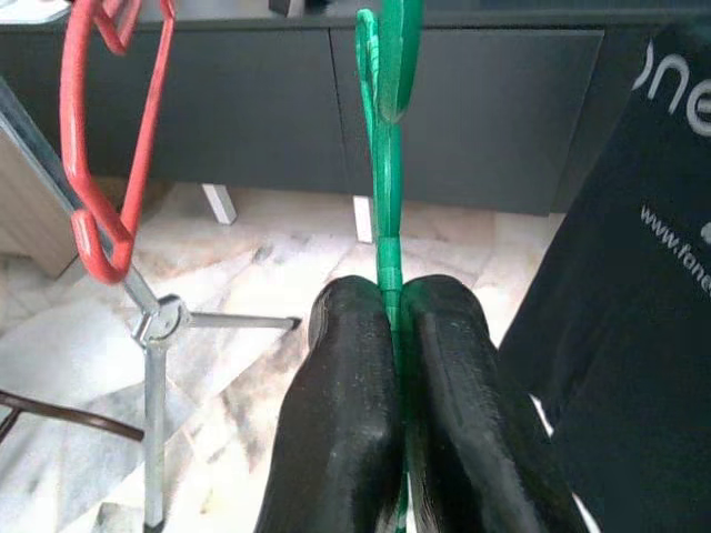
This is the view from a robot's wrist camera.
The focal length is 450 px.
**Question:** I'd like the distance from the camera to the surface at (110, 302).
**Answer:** 43.0 inches

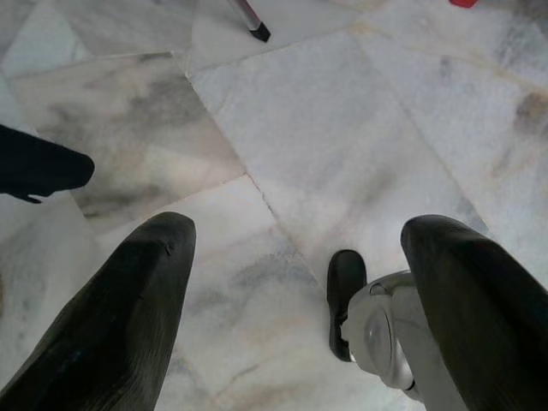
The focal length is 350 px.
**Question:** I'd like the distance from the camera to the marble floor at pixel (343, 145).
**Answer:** 26.7 inches

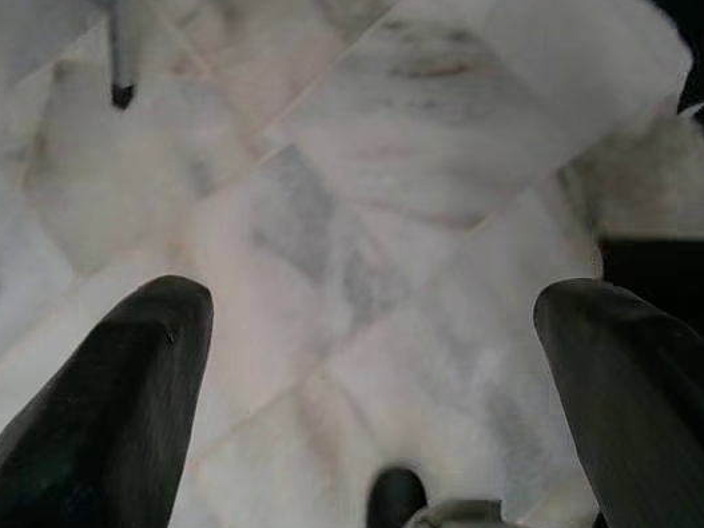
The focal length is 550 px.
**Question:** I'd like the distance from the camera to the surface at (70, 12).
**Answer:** 32.9 inches

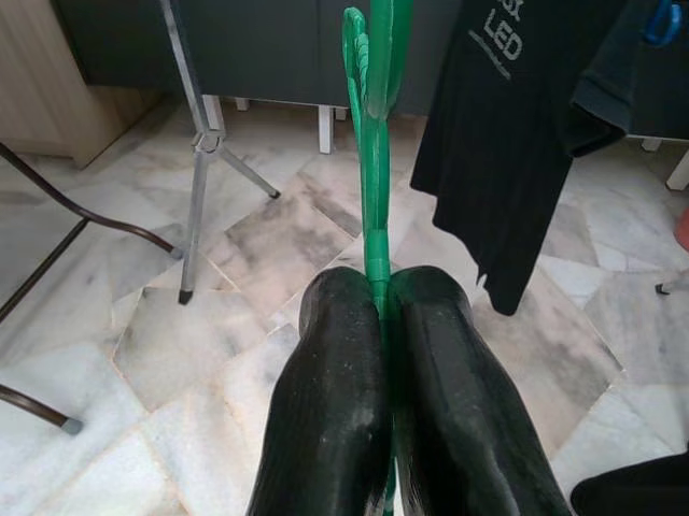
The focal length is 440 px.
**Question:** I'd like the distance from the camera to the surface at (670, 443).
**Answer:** 32.4 inches

